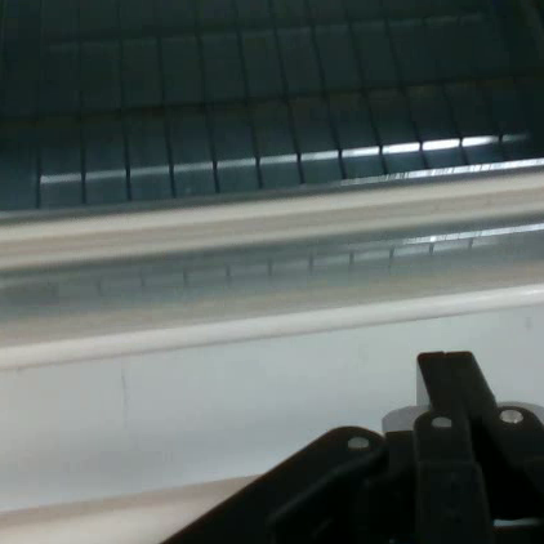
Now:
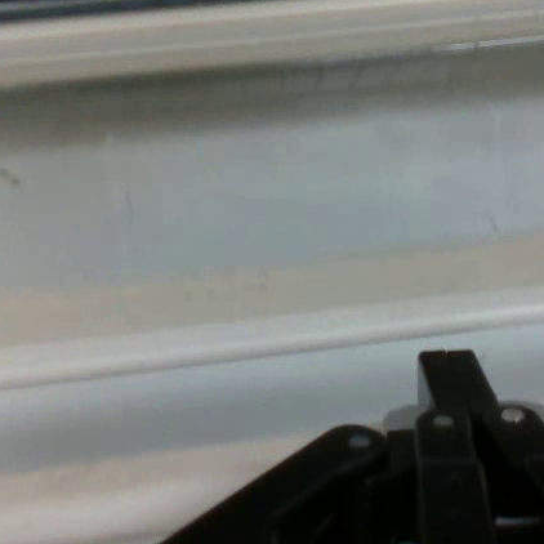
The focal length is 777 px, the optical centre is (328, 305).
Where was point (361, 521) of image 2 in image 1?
moved
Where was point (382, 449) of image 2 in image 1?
on the gripper
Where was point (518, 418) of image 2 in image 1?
on the gripper
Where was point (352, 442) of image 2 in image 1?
on the gripper
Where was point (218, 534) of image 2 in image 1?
on the gripper
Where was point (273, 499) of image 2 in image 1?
on the gripper
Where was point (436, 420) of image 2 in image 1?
on the gripper
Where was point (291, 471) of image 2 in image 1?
on the gripper
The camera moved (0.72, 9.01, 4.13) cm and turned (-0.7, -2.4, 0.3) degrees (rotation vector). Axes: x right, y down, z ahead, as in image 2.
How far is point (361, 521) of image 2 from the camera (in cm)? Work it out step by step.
In image 1: it moved, so can't triangulate
Depth by eye ≈ 13.6 cm
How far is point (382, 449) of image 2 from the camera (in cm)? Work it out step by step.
In image 1: it moves with the camera, so can't triangulate
Depth by eye ≈ 13.8 cm
